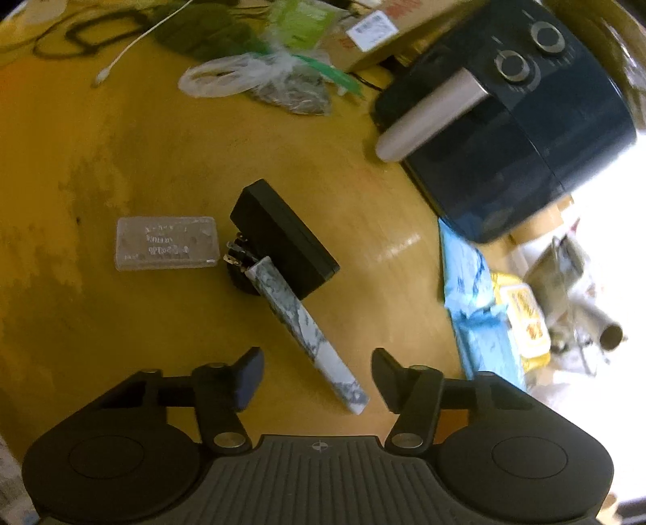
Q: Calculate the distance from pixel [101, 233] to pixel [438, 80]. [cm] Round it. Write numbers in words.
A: thirty-five centimetres
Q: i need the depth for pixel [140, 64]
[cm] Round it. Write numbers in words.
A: twenty-one centimetres
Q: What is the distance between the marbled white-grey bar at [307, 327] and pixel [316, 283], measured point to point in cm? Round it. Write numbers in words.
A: three centimetres
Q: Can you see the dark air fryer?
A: yep
